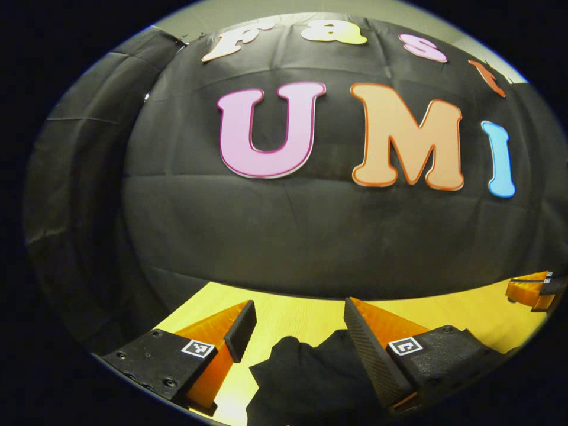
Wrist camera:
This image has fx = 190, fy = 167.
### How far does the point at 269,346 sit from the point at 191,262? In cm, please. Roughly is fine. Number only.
36

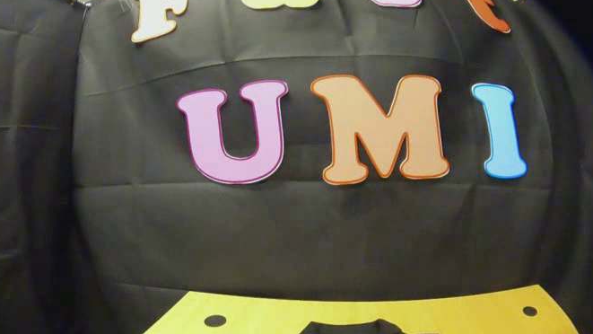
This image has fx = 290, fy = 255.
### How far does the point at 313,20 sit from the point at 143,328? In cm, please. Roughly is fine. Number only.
121

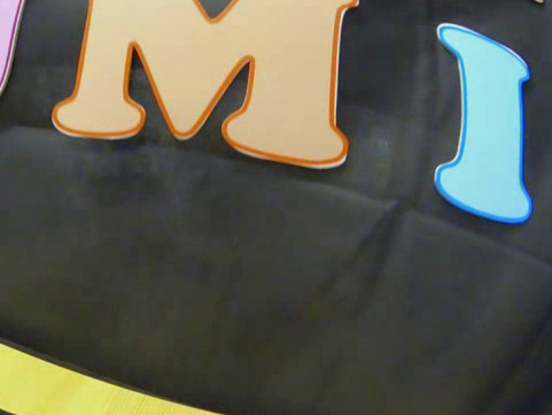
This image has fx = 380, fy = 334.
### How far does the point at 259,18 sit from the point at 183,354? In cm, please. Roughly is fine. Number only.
52

